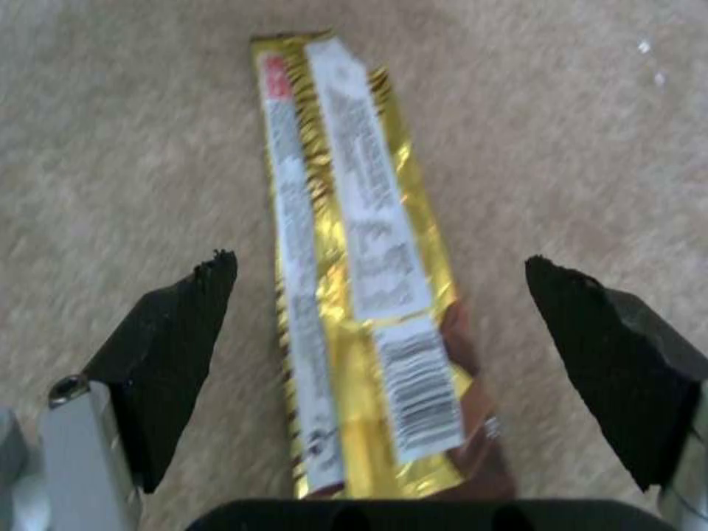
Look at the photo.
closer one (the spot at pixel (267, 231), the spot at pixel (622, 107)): The spot at pixel (267, 231)
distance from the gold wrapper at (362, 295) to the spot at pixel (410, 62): 14.0 cm
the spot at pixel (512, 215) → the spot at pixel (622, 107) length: 13.0 cm
